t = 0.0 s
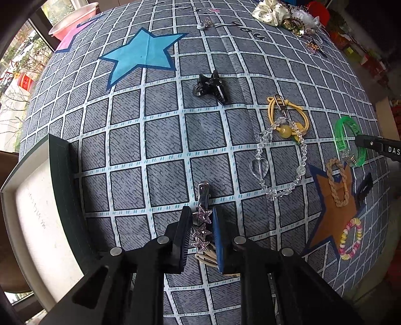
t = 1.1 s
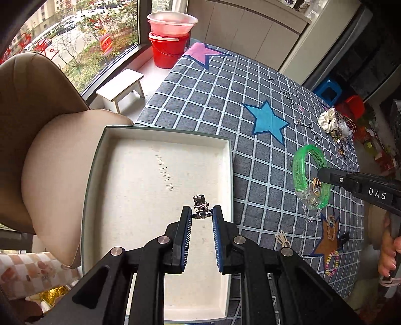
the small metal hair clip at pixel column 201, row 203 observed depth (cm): 13.1
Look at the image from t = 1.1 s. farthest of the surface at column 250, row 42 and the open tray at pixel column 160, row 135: surface at column 250, row 42
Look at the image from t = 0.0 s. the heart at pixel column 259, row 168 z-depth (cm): 13.7
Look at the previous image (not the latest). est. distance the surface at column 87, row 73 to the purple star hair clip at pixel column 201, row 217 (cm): 24.7
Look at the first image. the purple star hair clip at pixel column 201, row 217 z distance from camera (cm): 12.7
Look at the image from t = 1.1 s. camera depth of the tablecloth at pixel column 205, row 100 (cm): 31.4
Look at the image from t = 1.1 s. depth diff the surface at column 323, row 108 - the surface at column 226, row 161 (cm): 19.3
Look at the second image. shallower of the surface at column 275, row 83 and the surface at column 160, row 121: surface at column 160, row 121
